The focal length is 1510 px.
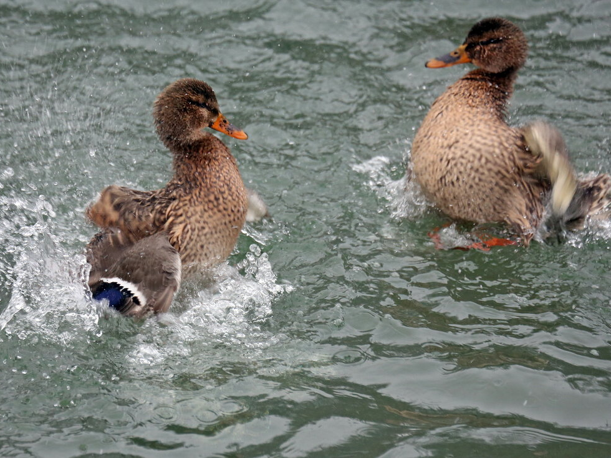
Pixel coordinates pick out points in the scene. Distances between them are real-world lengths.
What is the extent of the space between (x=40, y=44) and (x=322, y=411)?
27.7 feet

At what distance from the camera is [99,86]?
1450cm

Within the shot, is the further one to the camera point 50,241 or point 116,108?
point 116,108

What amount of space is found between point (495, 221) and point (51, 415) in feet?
14.4

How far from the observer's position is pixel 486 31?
11.9 meters

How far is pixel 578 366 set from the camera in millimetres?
8677

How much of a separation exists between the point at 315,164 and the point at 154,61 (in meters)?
3.10

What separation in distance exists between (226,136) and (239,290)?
13.4ft

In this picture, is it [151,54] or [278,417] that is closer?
[278,417]

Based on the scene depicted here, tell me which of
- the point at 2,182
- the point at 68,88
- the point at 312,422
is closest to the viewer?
the point at 312,422

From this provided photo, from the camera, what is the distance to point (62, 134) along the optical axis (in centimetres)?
1336

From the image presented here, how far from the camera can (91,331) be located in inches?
371

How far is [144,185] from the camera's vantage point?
12455mm

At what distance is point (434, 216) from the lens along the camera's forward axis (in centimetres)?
1183

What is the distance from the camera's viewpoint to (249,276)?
1056cm

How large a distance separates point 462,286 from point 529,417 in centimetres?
243

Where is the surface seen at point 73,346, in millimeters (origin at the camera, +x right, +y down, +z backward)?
(-1405, 709, -9120)

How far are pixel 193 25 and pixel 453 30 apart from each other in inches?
112

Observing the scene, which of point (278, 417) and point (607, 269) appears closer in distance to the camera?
point (278, 417)

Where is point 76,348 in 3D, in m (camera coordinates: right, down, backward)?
(-1.38, 0.72, -9.09)

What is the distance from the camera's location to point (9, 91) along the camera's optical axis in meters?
14.1

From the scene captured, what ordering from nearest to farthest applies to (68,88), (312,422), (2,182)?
(312,422) < (2,182) < (68,88)

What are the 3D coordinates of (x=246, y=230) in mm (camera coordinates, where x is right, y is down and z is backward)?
(-456, 10, -11657)
